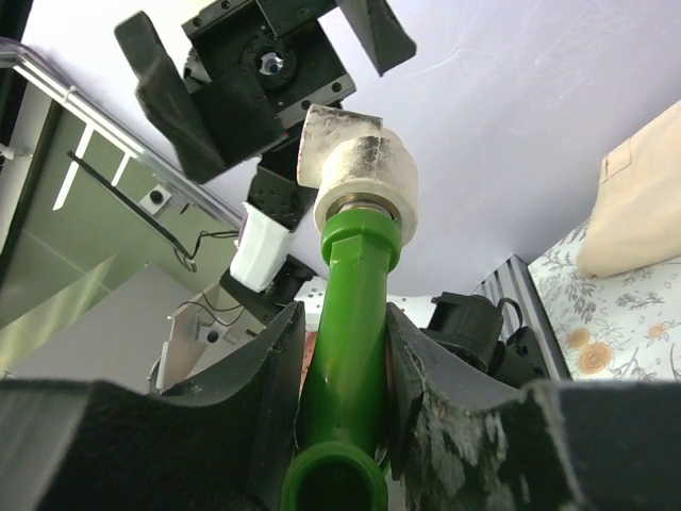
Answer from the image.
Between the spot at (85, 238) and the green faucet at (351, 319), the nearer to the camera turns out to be the green faucet at (351, 319).
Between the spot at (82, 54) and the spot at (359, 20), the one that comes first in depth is the spot at (359, 20).
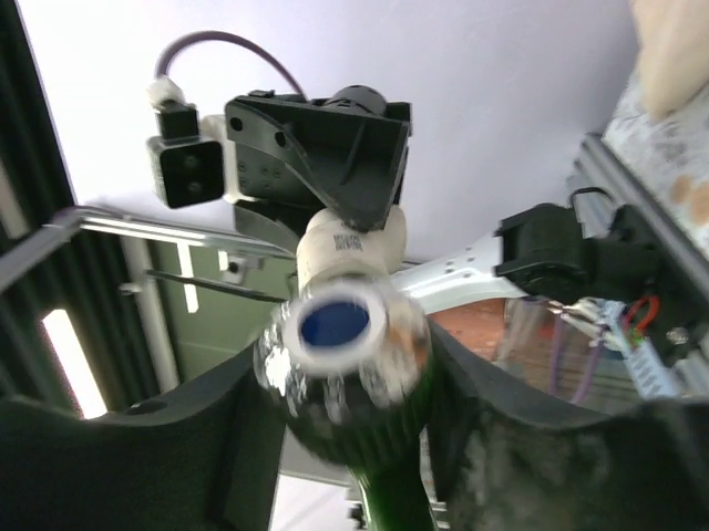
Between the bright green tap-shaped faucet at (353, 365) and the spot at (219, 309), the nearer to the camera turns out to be the bright green tap-shaped faucet at (353, 365).
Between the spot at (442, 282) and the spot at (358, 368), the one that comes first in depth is the spot at (358, 368).
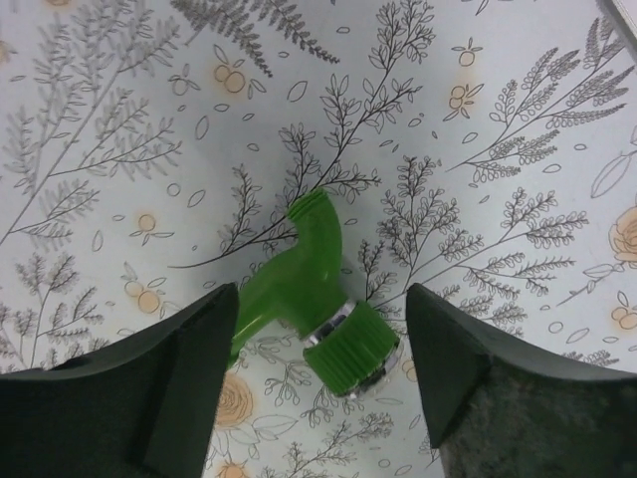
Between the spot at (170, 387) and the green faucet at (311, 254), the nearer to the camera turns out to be the spot at (170, 387).
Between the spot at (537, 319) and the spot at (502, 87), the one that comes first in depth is the spot at (502, 87).
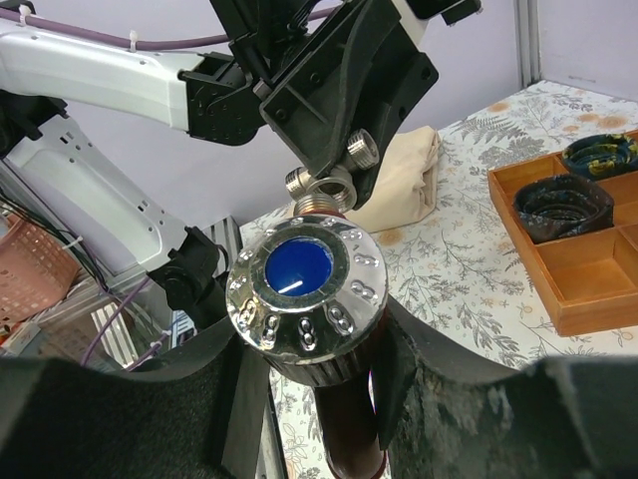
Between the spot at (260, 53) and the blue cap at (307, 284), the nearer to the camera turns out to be the blue cap at (307, 284).
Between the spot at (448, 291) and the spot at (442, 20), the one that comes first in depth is the spot at (448, 291).
